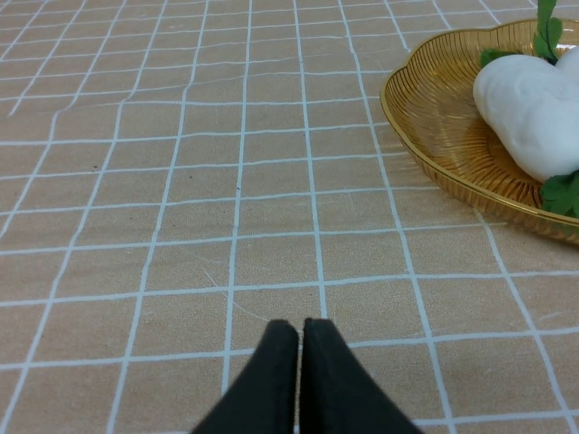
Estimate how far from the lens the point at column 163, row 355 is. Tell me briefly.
Looking through the camera, the point at column 163, row 355 is about 262 mm away.

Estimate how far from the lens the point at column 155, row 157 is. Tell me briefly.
Looking through the camera, the point at column 155, row 157 is about 391 mm away.

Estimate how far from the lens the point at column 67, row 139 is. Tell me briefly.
Looking through the camera, the point at column 67, row 139 is about 416 mm away.

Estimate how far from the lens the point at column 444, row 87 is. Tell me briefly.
Looking through the camera, the point at column 444, row 87 is about 418 mm away.

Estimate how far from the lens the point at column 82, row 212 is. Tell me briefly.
Looking through the camera, the point at column 82, row 212 is about 349 mm away.

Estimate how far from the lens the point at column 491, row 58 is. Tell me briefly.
Looking through the camera, the point at column 491, row 58 is about 418 mm away.

